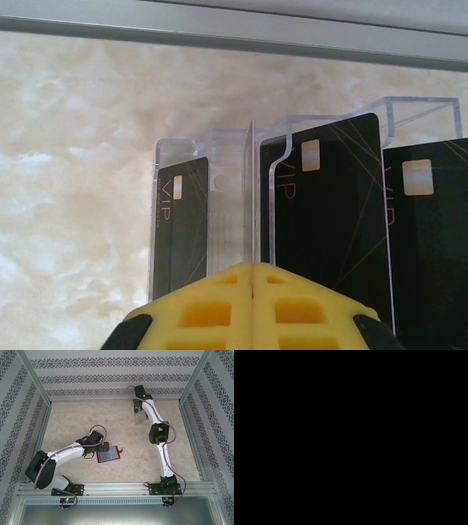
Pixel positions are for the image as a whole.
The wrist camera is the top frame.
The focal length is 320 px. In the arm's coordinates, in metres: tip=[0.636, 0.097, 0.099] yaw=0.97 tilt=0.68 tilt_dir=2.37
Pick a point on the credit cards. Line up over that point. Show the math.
Credit cards: pixel (325, 213)
Going straight down, the gripper lands at: (231, 255)
Error right in the picture ~ 0.025 m
Error up in the picture ~ 0.020 m
Picture right, in the arm's axes = (cos(yaw), sin(yaw)) = (cos(0.97), sin(0.97)) = (0.565, 0.825)
Picture up, in the arm's axes = (-sin(yaw), cos(yaw)) = (-0.825, 0.565)
Move = error right * picture right + error up * picture up = 0.025 * (0.565, 0.825) + 0.020 * (-0.825, 0.565) = (-0.002, 0.032) m
Goal = tip + move = (0.636, 0.097) + (-0.002, 0.032) = (0.634, 0.129) m
Distance to move = sqrt((-0.002)**2 + 0.032**2) = 0.032 m
Lined up before moving (within 0.02 m)? 0.032 >= 0.02, so no
